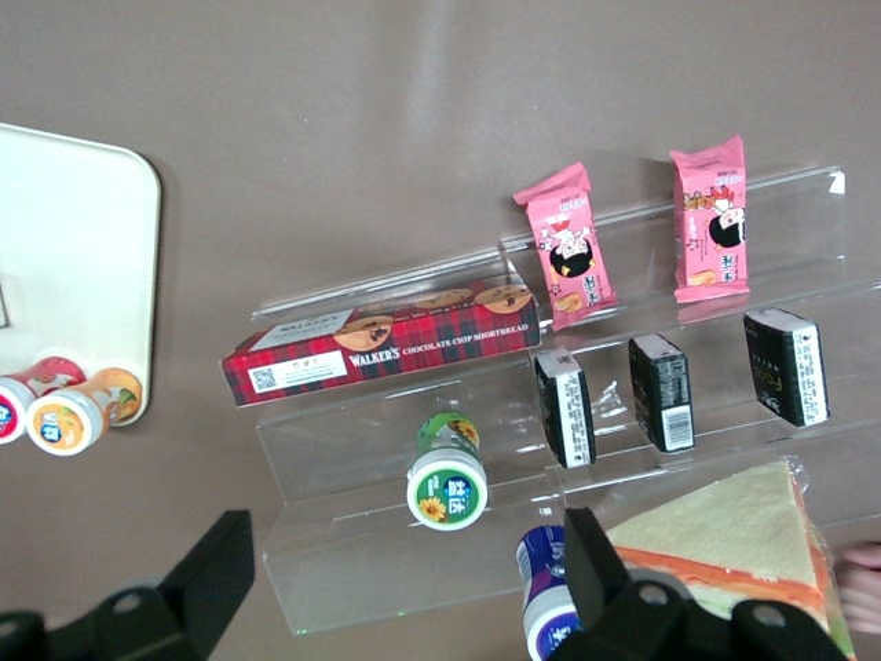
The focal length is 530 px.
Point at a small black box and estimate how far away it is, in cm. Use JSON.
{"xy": [658, 365], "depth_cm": 36.0}
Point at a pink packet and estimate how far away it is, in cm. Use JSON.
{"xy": [558, 205], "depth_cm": 41.1}
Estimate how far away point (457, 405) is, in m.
0.510
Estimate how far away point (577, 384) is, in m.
0.366
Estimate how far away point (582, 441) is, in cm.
37.8
